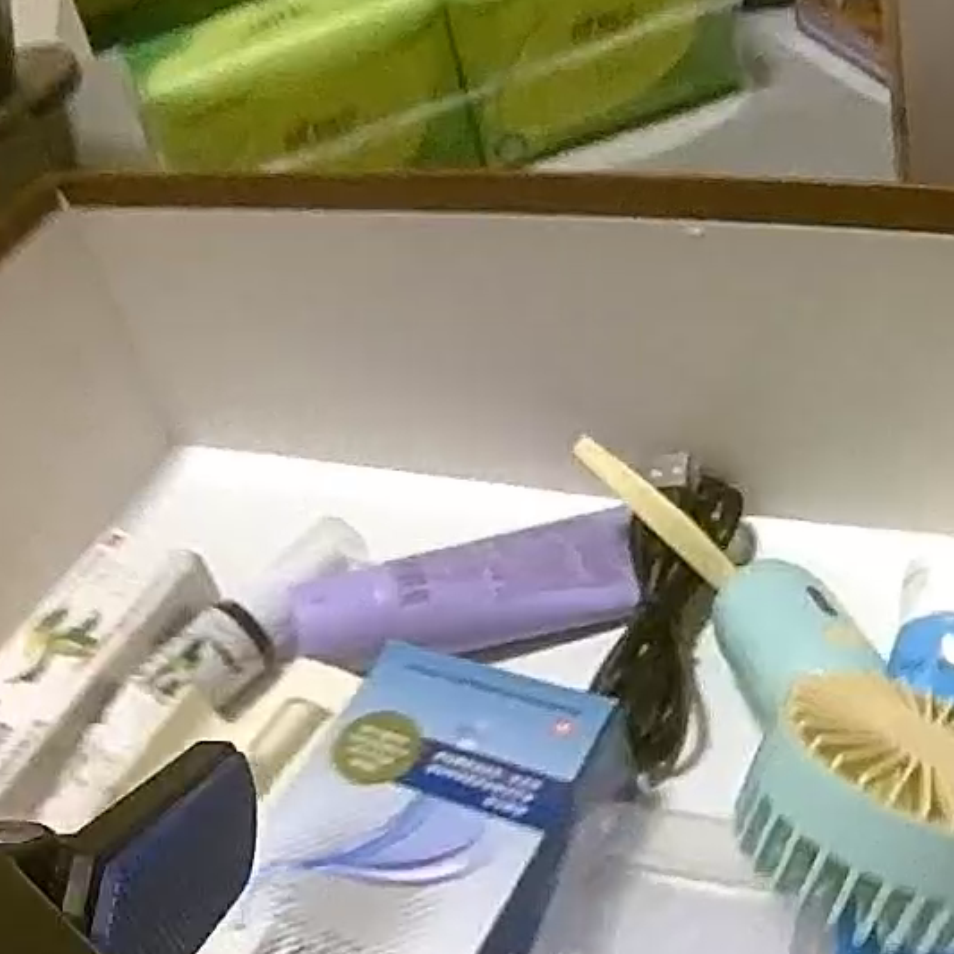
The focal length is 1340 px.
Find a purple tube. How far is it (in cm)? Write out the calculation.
Pixel: (548, 582)
Edge pixels: (288, 643), (631, 565)
Size in the image = √((631 - 288)² + (643 - 565)²) = 352 px
True size ≈ 9.9 cm
Depth = focal length × true size / size in the image = 1340 × 9.9 / 352 = 37.7 cm
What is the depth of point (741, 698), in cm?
35.2
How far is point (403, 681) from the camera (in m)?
0.322
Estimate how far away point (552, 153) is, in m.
0.591
